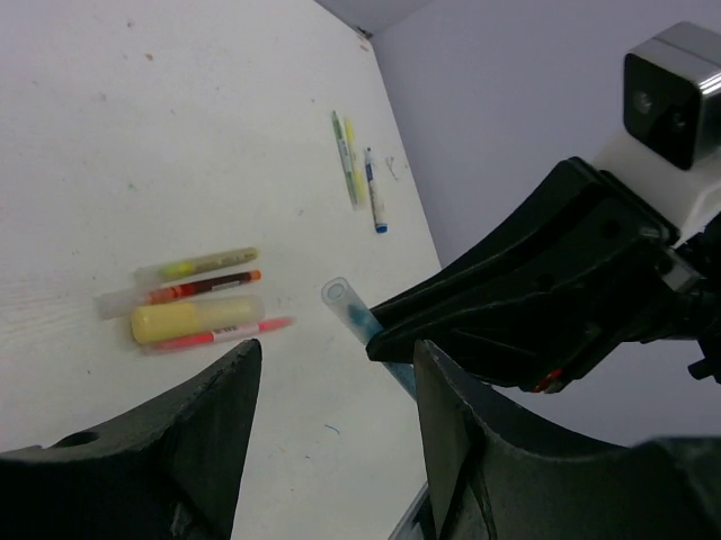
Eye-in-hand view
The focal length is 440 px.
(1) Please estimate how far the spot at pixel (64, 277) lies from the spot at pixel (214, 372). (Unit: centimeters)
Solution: 20.7
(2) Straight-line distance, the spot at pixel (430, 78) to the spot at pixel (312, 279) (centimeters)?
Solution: 56.2
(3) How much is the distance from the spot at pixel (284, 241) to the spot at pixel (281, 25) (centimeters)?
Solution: 30.7
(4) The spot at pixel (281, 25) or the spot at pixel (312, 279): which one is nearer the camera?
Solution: spot at pixel (312, 279)
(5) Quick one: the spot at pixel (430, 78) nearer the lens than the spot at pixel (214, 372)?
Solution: No.
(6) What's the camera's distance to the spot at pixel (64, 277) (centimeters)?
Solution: 25.7
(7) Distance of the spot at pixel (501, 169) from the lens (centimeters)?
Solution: 79.3
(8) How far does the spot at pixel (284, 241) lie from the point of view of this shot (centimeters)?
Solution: 44.3
